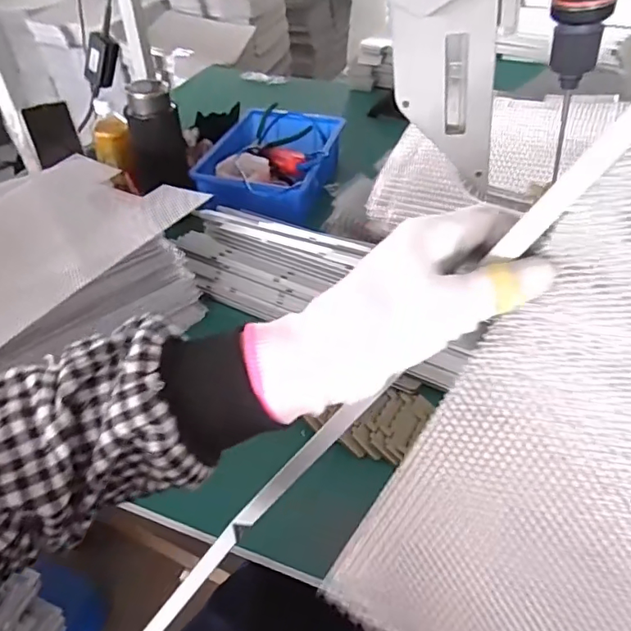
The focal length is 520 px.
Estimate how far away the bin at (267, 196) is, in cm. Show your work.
Opposite edges: (210, 150), (333, 178)
Real span ≈ 24.6 cm
Span in the image = √((333 - 210)² + (178 - 150)²) = 126 px
Distance from the camera = focal length · real span / span in the image = 520 · 24.6 / 126 = 101.5 cm
